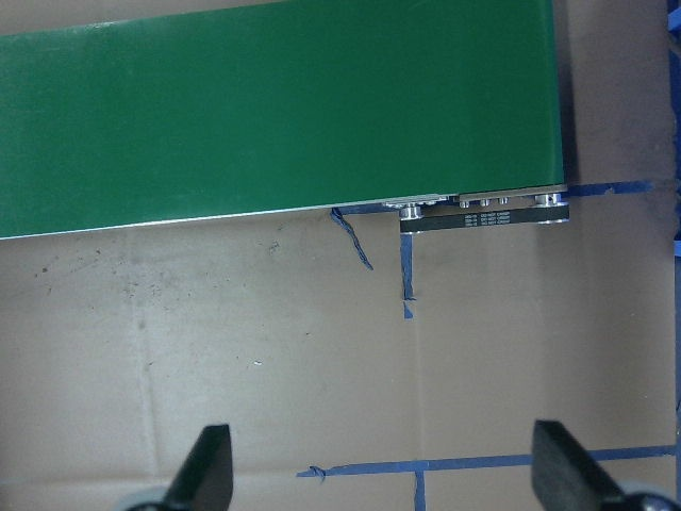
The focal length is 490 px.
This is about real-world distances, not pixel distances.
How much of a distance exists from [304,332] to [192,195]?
0.525ft

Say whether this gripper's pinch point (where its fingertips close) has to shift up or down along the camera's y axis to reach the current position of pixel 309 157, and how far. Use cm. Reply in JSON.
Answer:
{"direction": "up", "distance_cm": 13.0}

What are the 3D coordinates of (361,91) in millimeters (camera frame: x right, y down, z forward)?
(14, -120, 362)

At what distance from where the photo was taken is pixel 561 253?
0.43 m

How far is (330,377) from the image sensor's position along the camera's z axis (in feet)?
1.48

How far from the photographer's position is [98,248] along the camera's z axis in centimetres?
44.9

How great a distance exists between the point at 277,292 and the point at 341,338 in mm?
71

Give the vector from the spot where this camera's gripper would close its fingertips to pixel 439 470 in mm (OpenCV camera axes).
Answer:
(78, 140, 295)

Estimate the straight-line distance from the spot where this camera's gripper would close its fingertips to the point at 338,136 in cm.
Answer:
25.1

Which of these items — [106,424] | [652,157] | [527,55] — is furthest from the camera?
[106,424]

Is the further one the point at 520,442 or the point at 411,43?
the point at 520,442

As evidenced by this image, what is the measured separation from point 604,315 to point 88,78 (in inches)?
18.33

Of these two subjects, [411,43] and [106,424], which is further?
[106,424]

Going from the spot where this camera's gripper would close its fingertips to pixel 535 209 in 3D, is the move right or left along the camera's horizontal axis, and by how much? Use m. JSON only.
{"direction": "right", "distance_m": 0.129}

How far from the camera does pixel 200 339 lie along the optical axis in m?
0.45

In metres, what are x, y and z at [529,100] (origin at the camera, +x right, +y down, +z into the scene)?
(0.135, -0.112, 0.357)

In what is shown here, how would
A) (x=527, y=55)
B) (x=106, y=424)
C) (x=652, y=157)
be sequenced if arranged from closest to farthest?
(x=527, y=55) → (x=652, y=157) → (x=106, y=424)

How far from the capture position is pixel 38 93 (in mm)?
371

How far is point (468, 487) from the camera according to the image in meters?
0.46

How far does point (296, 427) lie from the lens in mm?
456

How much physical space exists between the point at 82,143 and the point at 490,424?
41.4 cm

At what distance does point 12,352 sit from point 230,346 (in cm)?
20.7

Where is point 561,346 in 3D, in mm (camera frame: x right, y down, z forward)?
(195, 81, 441)

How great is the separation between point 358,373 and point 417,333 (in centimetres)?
6.5

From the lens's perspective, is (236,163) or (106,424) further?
(106,424)

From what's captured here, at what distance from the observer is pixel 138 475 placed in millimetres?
466

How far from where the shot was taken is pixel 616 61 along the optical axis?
0.42 metres
